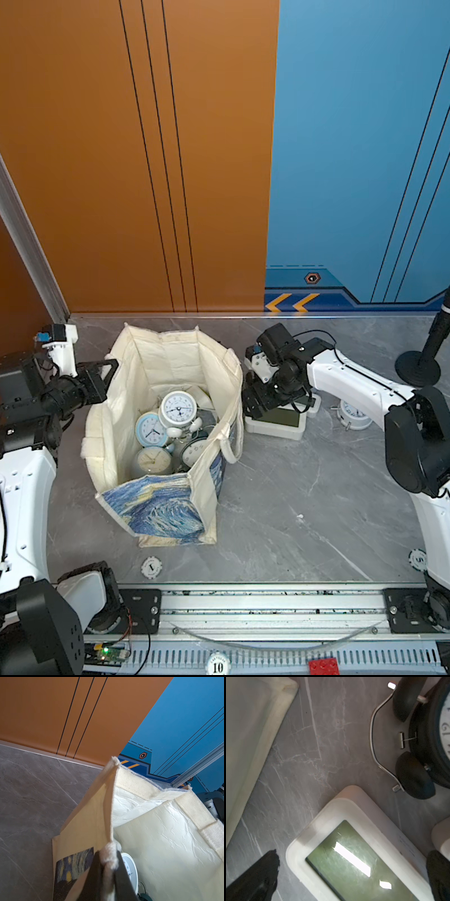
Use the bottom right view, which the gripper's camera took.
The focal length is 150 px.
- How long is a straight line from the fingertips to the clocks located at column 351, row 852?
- 11 millimetres
